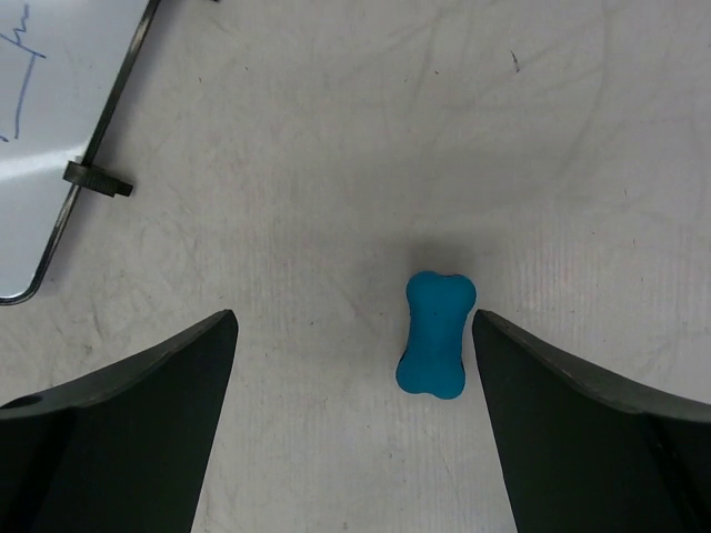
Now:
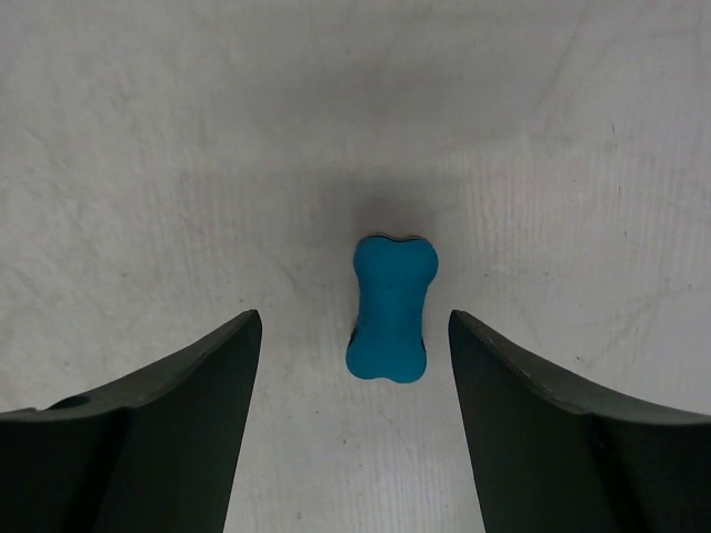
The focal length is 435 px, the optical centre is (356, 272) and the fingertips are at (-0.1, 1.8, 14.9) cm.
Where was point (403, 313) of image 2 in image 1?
[446, 336]
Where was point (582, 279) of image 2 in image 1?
[605, 318]
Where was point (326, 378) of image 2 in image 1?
[377, 394]
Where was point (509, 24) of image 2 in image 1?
[535, 113]
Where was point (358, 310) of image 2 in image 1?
[408, 333]
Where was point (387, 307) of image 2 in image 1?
[432, 330]
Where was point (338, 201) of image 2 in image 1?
[396, 245]
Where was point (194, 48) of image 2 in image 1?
[294, 128]
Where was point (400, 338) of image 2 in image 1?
[442, 358]
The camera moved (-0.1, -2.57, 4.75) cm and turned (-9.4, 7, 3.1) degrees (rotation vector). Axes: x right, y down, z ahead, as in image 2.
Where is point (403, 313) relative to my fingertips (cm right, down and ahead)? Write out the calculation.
Match in image 1: (446, 336)
Lens distortion: small
With the camera's turn undone = (446, 336) rotated by (9.4, -7, -3.1) degrees = (392, 260)
Shift in y = 260 − 313 = -53 px
Pixels from centre = 260 − 272 = -12 px
Depth = (focal length × move down − pixels from centre × move ahead) / shift = (435 × (-2.57) − (-12) × 4.75) / (-53) = (-1117.95 − (-57)) / (-53) = -1060.95 / (-53) = 20.0 cm
Right of the camera = (x − centre x) × depth / focal length = (403 − 356) × 20.0 / 435 = 2.2 cm
Down from the camera = (y − centre y) × depth / focal length = (313 − 272) × 20.0 / 435 = 1.9 cm
From the fingertips = (right, down, depth) − fingertips = (2.2, 1.9, 20.0) − (-0.1, 1.8, 14.9) = (2.3, 0.1, 5.1) cm
If I closed now, would that point be between the fingertips? no
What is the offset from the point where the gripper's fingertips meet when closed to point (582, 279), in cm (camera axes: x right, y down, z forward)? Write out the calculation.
Match in image 1: (605, 318)
Lens distortion: small
With the camera's turn undone = (605, 318) rotated by (9.4, -7, -3.1) degrees = (539, 234)
Shift in y = 234 − 279 = -45 px
Pixels from centre = 234 − 272 = -38 px
Depth = (focal length × move down − pixels from centre × move ahead) / shift = (435 × (-2.57) − (-38) × 4.75) / (-45) = (-1117.95 − (-180.5)) / (-45) = -937.45 / (-45) = 20.8 cm
Right of the camera = (x − centre x) × depth / focal length = (582 − 356) × 20.8 / 435 = 10.8 cm
Down from the camera = (y − centre y) × depth / focal length = (279 − 272) × 20.8 / 435 = 0.3 cm
From the fingertips = (right, down, depth) − fingertips = (10.8, 0.3, 20.8) − (-0.1, 1.8, 14.9) = (10.9, -1.5, 5.9) cm
If I closed now, would that point be between the fingertips? no
